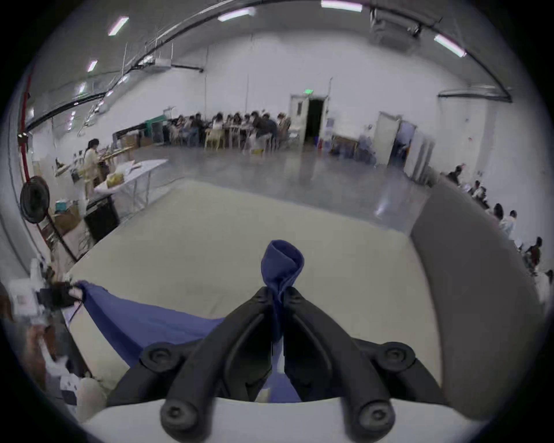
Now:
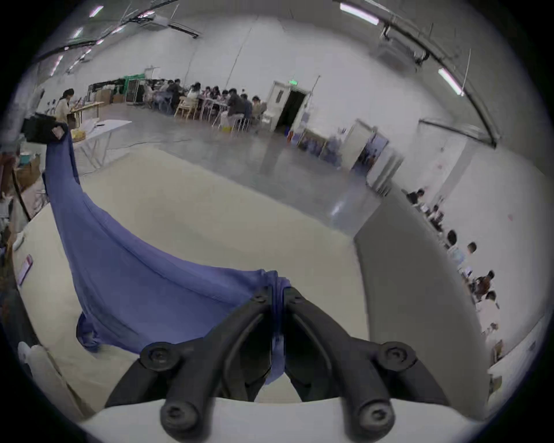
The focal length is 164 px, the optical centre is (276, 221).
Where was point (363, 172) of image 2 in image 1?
[400, 165]
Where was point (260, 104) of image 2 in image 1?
[284, 120]
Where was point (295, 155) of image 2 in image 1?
[329, 163]
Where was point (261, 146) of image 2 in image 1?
[294, 160]
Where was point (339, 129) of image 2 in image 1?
[366, 127]
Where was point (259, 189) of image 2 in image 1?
[304, 203]
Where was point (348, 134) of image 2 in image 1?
[375, 129]
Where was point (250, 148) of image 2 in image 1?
[284, 164]
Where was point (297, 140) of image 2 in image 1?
[328, 147]
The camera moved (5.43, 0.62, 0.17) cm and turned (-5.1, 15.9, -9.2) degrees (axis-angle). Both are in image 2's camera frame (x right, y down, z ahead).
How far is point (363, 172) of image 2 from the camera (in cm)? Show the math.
In image 1: (400, 165)
Lens distortion: too large to triangulate
Depth ≈ 713.6 cm
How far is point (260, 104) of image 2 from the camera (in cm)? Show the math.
In image 1: (284, 120)
Lens distortion: too large to triangulate
Depth ≈ 439.1 cm
